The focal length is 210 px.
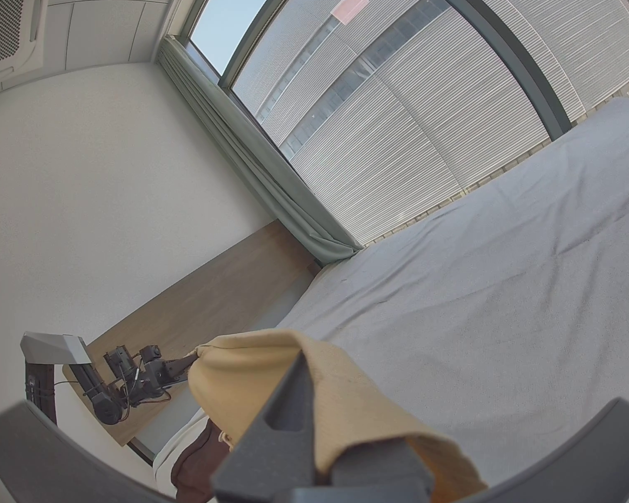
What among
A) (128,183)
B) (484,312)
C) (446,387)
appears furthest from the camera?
(128,183)

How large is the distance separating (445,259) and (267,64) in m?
1.569

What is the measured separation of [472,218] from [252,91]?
158.1cm

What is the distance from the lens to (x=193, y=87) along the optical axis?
124.8cm

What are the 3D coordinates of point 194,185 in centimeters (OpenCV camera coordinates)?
(-76.7, -40.6, 122.0)

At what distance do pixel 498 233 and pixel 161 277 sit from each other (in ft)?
4.370

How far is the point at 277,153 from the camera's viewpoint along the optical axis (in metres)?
1.251

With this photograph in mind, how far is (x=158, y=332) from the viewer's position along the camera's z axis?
0.797 meters

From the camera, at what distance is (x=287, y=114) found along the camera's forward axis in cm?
123.8

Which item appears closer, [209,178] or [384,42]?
[384,42]

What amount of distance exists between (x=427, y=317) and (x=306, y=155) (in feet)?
3.923

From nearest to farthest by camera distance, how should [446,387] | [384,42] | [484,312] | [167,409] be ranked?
[446,387], [484,312], [167,409], [384,42]

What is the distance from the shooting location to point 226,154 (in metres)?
1.419

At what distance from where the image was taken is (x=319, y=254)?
1387mm

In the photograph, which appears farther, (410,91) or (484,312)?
(410,91)

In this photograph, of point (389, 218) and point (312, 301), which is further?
point (389, 218)

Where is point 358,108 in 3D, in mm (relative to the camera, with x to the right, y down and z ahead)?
(242, -788, 1023)

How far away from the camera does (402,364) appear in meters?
0.381

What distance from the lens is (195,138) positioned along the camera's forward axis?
1352mm

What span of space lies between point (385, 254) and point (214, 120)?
1443mm

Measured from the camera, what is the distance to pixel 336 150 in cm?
119.9

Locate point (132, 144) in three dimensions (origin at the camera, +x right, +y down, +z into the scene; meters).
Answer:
(-1.170, -0.653, 1.014)

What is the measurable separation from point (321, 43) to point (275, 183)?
0.915 metres
